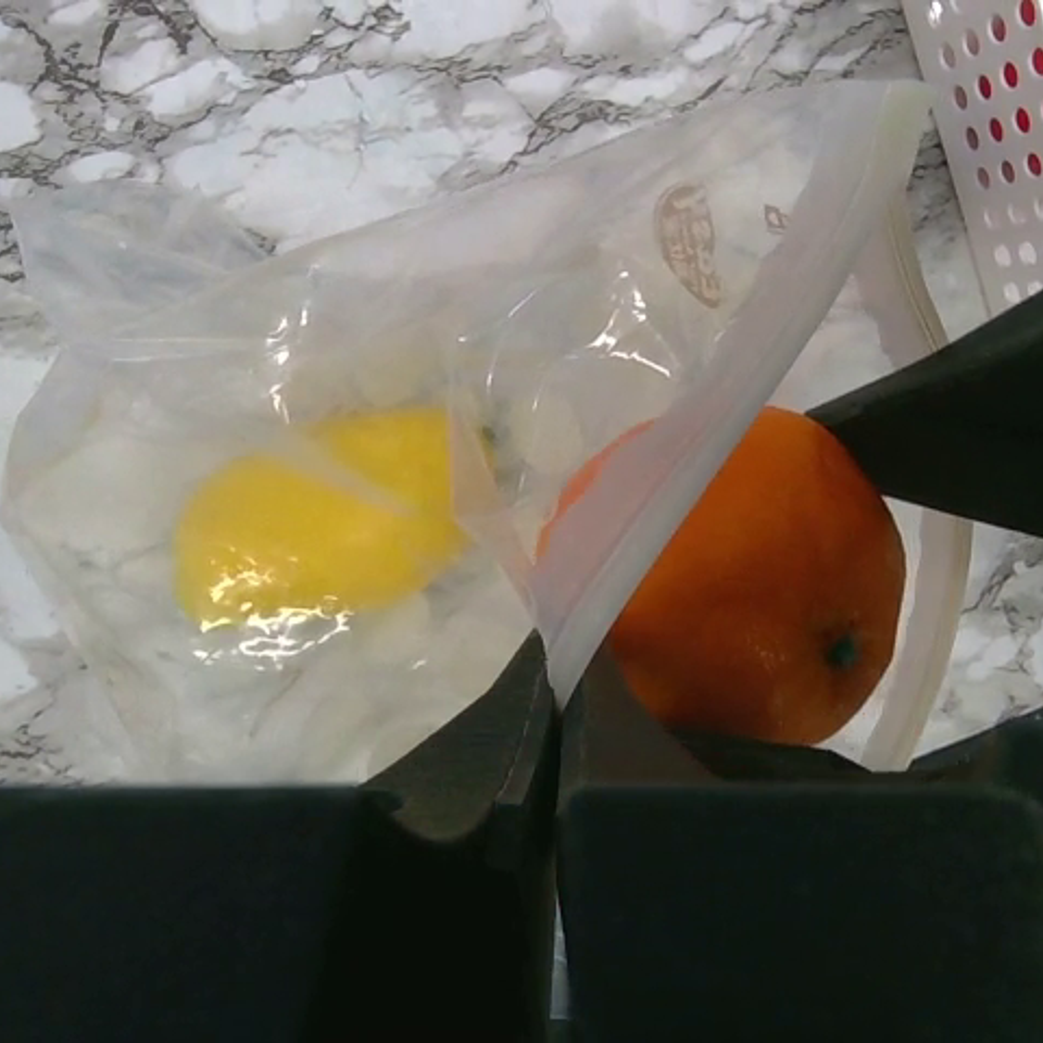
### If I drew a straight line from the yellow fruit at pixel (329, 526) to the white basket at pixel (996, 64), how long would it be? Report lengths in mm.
275 mm

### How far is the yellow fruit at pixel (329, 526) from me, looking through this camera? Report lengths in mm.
301 mm

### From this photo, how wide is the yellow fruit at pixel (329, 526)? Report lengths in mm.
67 mm

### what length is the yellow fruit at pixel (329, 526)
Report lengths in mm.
102 mm

